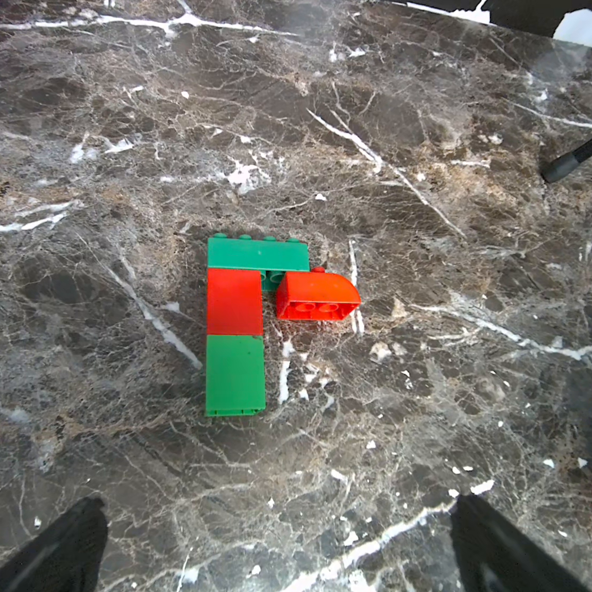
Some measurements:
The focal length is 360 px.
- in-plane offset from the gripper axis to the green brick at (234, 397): 2 cm to the left and 4 cm down
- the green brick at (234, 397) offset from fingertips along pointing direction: 9 cm
